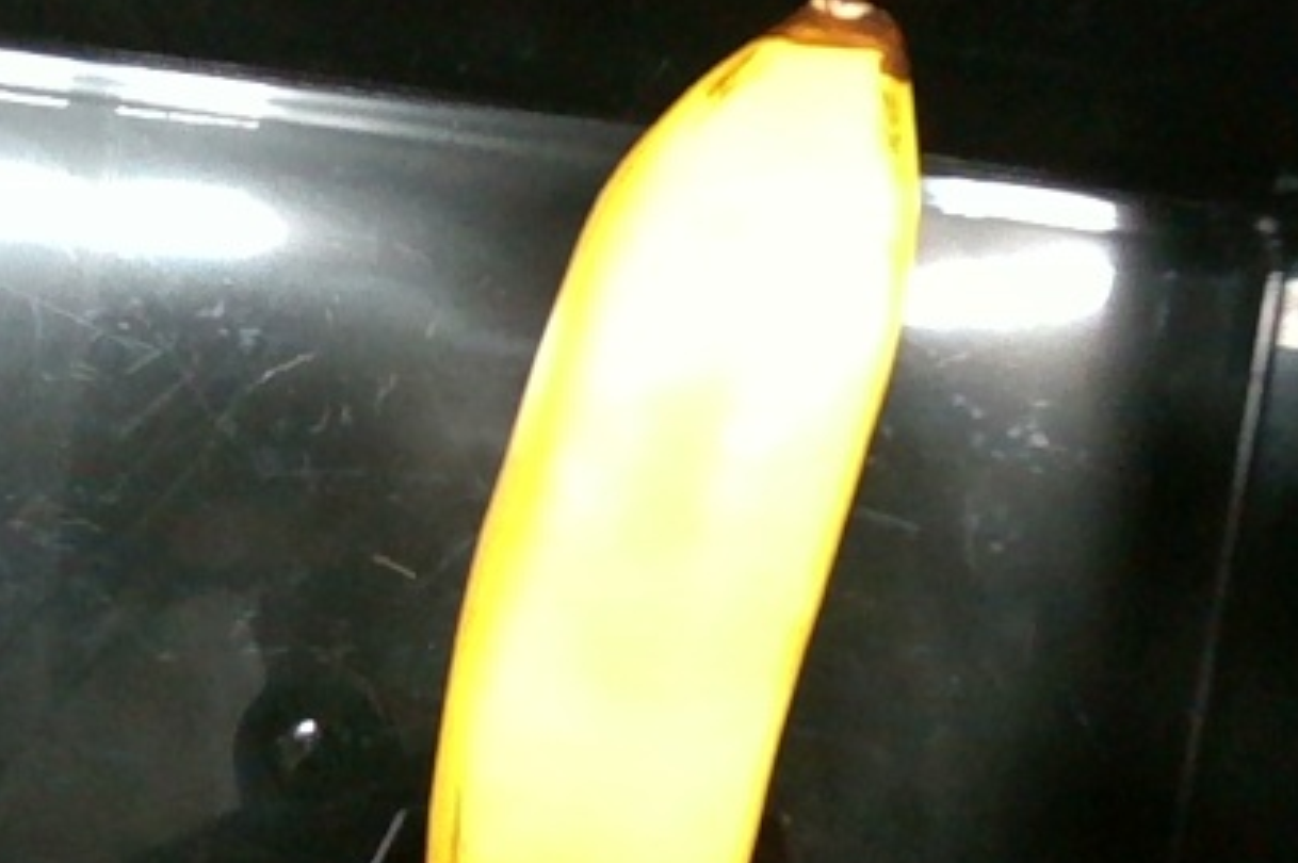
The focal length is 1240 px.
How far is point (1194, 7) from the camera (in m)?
0.120
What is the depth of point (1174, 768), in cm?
21.0
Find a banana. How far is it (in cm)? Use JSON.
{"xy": [704, 394], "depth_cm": 11.8}
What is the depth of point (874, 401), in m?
0.123
